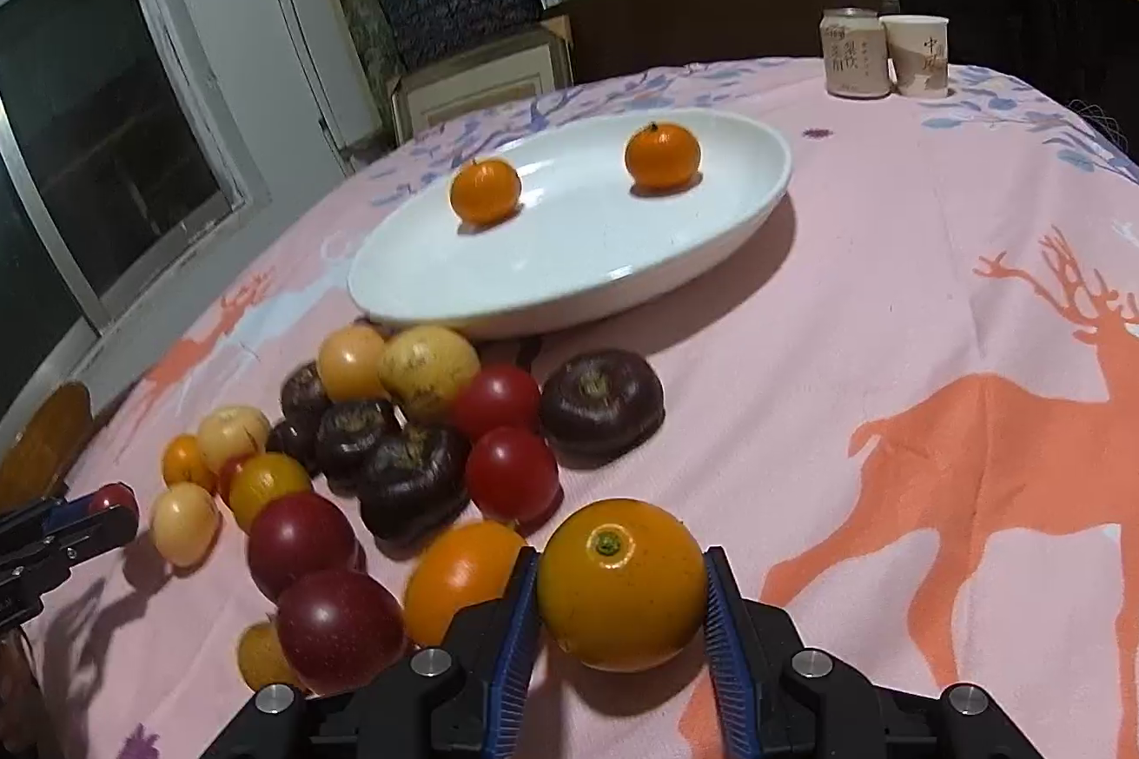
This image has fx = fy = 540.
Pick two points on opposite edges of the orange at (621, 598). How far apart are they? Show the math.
Actual size ≈ 3.7 cm
Opposite edges: (617, 672), (627, 498)
Size in pixels = √((627 − 617)² + (672 − 498)²) = 174 px
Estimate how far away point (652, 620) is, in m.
0.100
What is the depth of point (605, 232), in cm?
28.1
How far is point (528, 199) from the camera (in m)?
0.344
